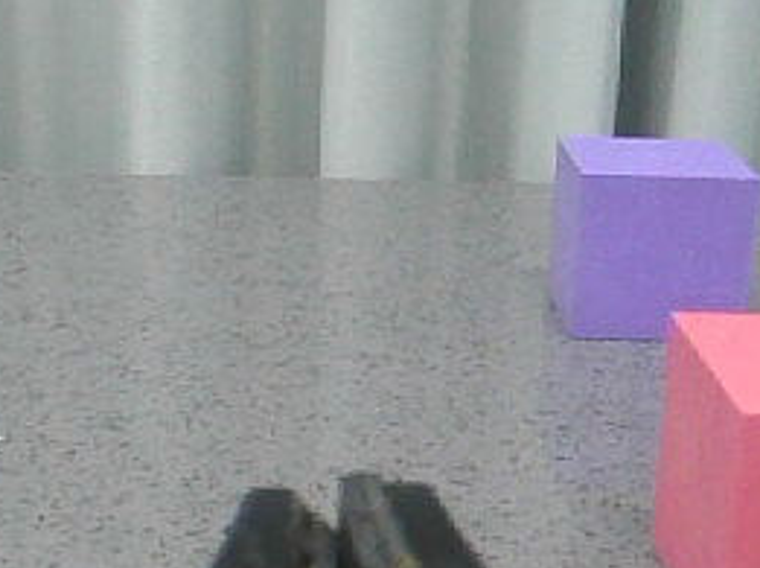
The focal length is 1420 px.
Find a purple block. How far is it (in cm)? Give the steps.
Position in the image: (656, 217)
Edge pixels: (554, 237), (752, 237)
Span in pixels = 752 - 554 = 198 px
Real span ~ 6.7 cm
Depth = focal length * real span / span in pixels = 1420 * 6.7 / 198 = 48.1 cm
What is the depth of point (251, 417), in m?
0.419
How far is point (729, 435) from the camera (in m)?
0.291
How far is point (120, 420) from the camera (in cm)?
41.4
